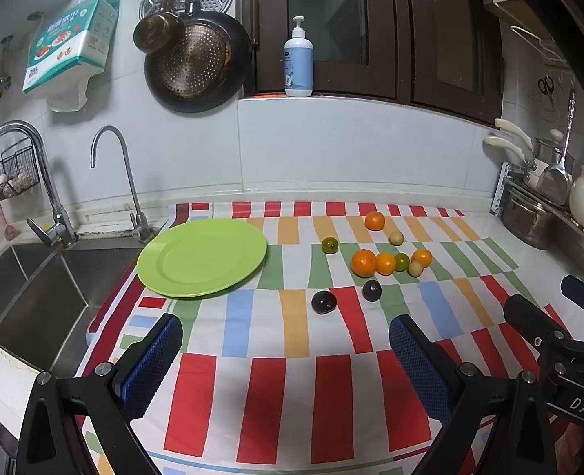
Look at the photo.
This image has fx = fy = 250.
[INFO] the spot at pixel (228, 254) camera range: 0.403 m.
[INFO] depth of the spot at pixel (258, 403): 0.199 m.
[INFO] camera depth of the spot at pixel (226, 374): 0.225 m.
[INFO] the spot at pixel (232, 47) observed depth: 0.356 m.
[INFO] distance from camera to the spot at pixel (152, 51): 0.315 m.
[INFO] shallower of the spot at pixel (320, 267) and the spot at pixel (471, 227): The spot at pixel (320, 267).
